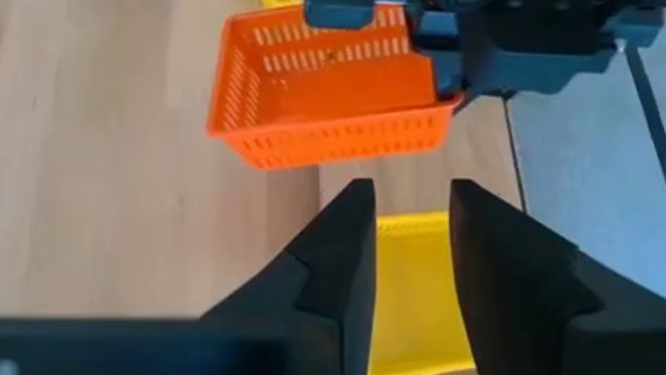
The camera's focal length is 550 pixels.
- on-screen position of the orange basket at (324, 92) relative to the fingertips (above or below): Above.
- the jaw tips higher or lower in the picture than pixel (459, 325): Higher.
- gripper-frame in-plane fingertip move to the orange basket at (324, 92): 29 mm left / 64 mm down.
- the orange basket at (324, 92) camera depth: 395 mm.
